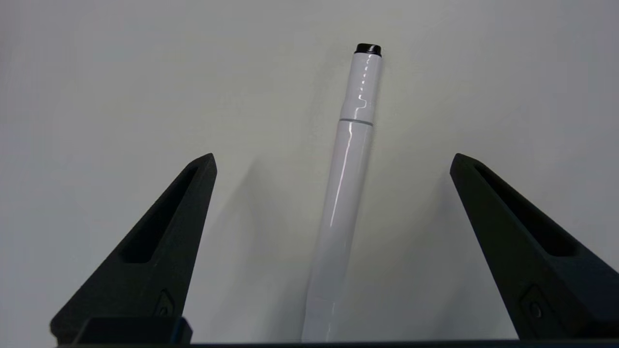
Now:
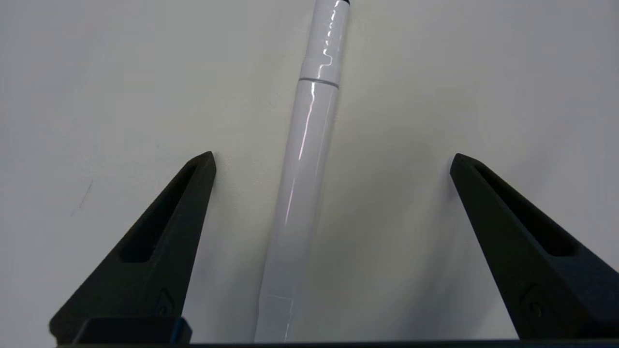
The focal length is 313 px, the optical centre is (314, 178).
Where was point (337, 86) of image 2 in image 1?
[372, 124]
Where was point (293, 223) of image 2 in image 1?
[335, 237]
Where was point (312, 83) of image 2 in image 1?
[350, 123]
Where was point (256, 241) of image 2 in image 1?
[304, 251]
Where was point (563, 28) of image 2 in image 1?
[584, 62]
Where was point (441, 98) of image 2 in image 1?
[465, 130]
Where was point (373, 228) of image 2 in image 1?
[404, 244]
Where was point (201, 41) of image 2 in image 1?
[262, 89]
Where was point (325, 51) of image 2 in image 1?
[360, 96]
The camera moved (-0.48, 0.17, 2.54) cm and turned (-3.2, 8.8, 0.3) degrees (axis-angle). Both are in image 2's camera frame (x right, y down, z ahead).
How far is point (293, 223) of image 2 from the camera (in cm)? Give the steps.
Same point in image 1: (335, 237)
Lens distortion: small
Without the rotation = (335, 237) rotated by (3.2, -8.8, -0.3) degrees = (287, 219)
Shift in x = 287 - 293 = -6 px, too small to triangulate
Depth by eye ≈ 13.2 cm
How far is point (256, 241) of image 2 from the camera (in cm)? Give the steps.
Same point in image 1: (304, 251)
Lens distortion: small
Without the rotation = (304, 251) rotated by (3.2, -8.8, -0.3) degrees = (256, 234)
Shift in y = 234 - 241 = -7 px, too small to triangulate
Depth by eye ≈ 13.2 cm
